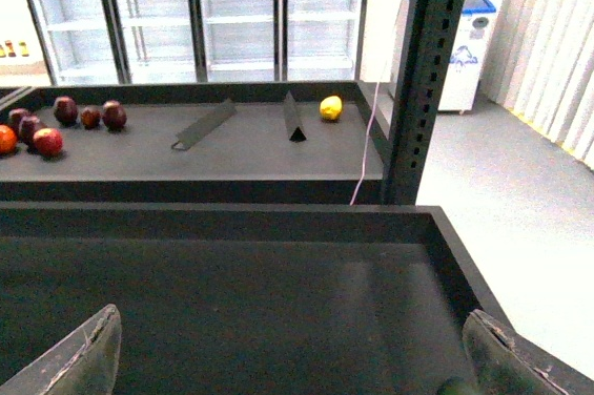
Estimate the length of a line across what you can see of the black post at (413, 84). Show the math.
Real span ≈ 6.9 cm
Endpoints: (397, 80), (440, 91)
Span in pixels = √((440 − 397)² + (91 − 80)²) = 44 px
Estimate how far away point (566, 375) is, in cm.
7.5
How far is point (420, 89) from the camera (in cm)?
65.3
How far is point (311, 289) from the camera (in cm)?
68.7
